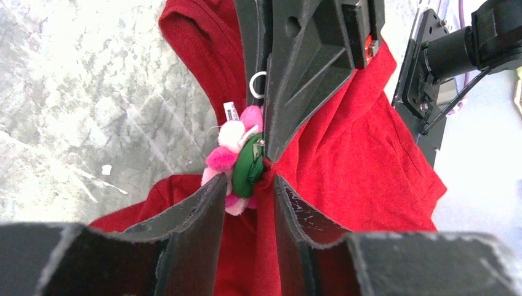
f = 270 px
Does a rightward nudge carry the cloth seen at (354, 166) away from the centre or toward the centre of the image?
away from the centre

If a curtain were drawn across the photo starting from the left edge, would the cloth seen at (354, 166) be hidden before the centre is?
no

